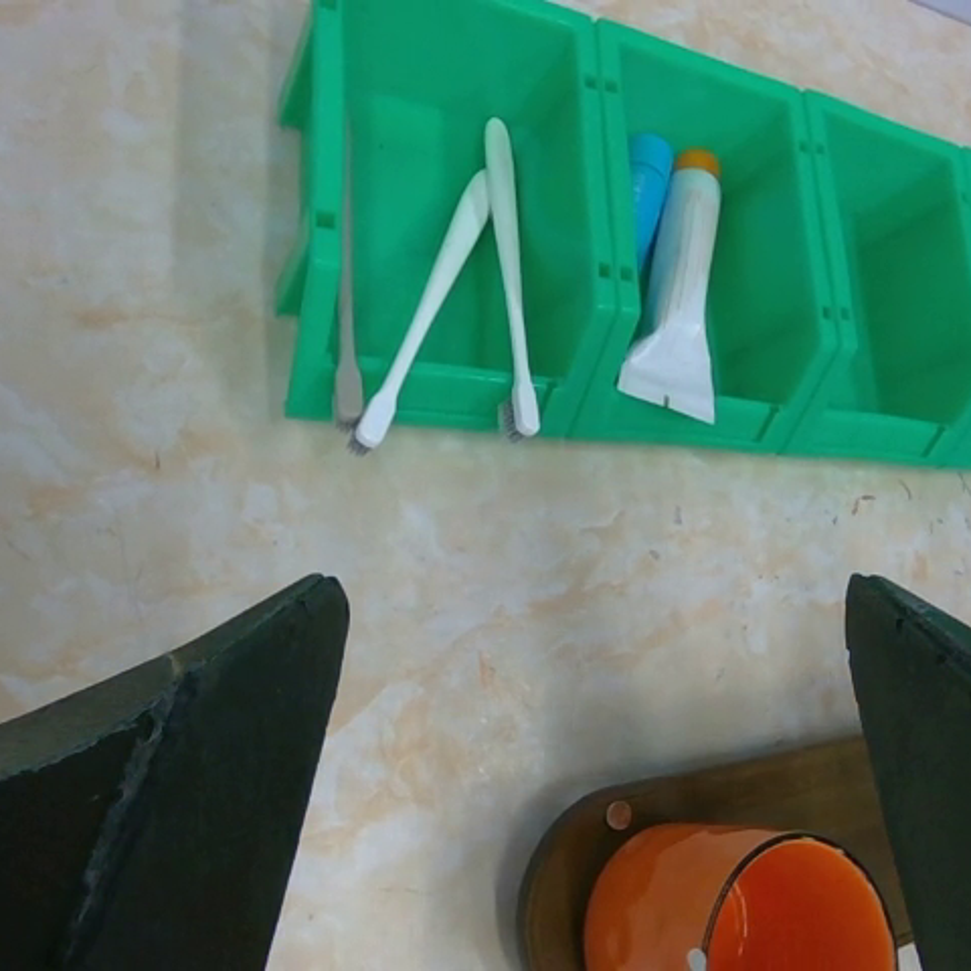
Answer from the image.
**Question:** Is the orange cap seen at (x=692, y=160)'s pixel x-coordinate greater than half the image width?
**Answer:** Yes.

**Question:** Suppose the lens faces south horizontally: is the orange plastic mug more to the west or east of the image centre?
**Answer:** West.

**Question:** If the image is revealed gradually from the bottom up, which of the orange cap seen at (x=692, y=160) or the orange plastic mug appears first?
**Answer:** The orange plastic mug.

**Question:** After turning the picture upside down, would the orange plastic mug end up nearer the top edge than the orange cap seen at (x=692, y=160)?
**Answer:** Yes.

